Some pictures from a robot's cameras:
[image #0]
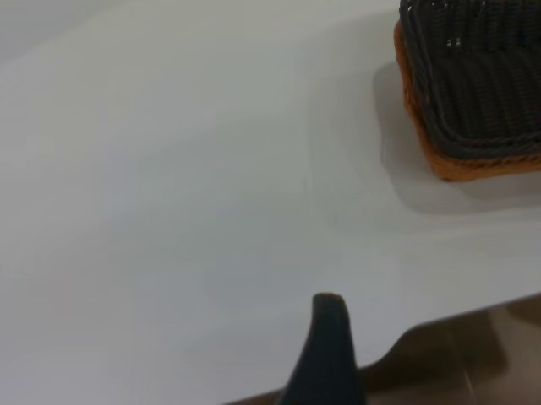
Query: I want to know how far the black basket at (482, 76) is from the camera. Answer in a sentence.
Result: The black basket at (482, 76) appears at a camera distance of 22.8 in.
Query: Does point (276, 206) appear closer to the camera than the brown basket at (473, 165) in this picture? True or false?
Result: False.
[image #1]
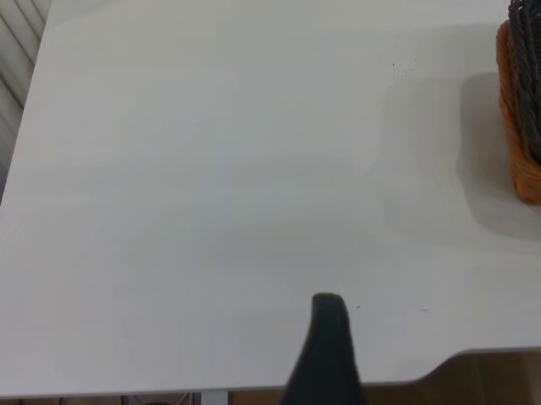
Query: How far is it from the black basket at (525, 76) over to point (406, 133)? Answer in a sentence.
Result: The distance of the black basket at (525, 76) from point (406, 133) is about 5.6 in.
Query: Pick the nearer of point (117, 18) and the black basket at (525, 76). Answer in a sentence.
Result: In the depth comparison of point (117, 18) and the black basket at (525, 76), the closer one is the black basket at (525, 76).
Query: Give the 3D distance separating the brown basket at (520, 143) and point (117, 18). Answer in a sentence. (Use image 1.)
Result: The vector from the brown basket at (520, 143) to point (117, 18) has a length of 19.7 in.
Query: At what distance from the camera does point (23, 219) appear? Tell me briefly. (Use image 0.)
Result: The depth at point (23, 219) is 22.9 in.
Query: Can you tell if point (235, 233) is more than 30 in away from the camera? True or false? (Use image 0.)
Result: False.
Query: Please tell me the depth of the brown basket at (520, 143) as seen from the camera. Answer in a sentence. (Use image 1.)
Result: From where the picture was taken, the brown basket at (520, 143) is about 17.6 in away.
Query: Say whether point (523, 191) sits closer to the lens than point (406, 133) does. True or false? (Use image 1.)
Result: True.
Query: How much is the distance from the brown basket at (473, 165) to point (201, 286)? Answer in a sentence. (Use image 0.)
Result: The segment joining the brown basket at (473, 165) and point (201, 286) has a length of 11.6 in.
